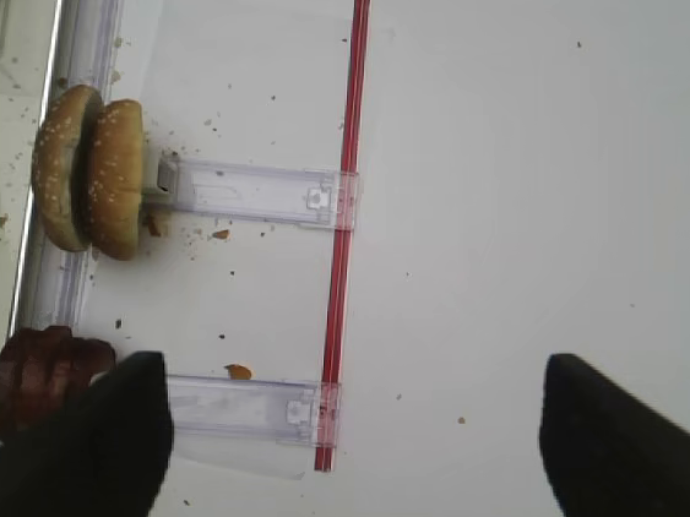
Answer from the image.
farther from lens, the point at [47, 271] or the patties at [42, 376]: The point at [47, 271]
the point at [161, 338] depth from viewpoint: 37.6 centimetres
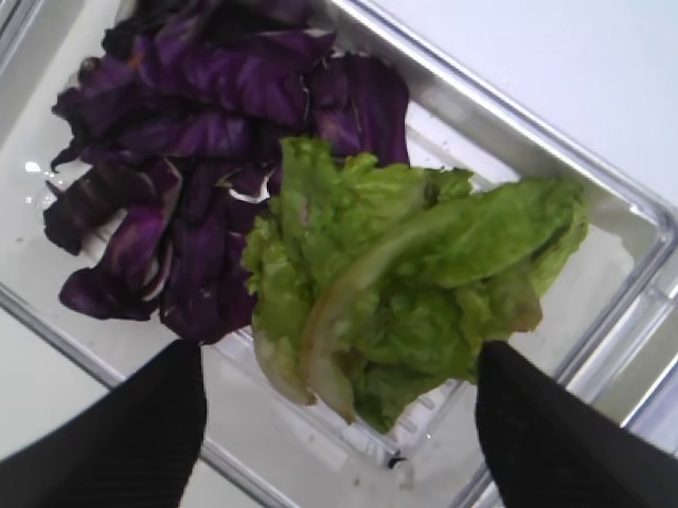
the lettuce at [407, 280] depth from viewpoint: 16.6 centimetres
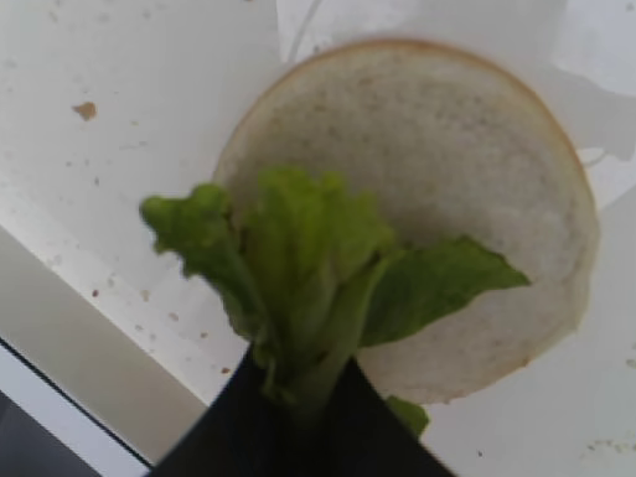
the lettuce at [316, 260] depth from viewpoint: 11.1 centimetres
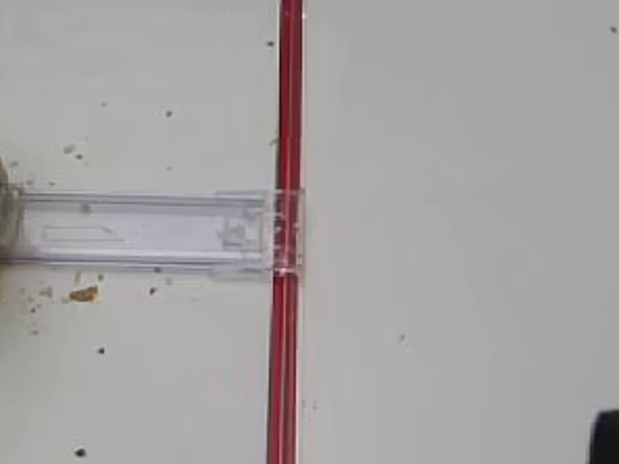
the point at [53, 302] depth from viewpoint: 38.9 centimetres
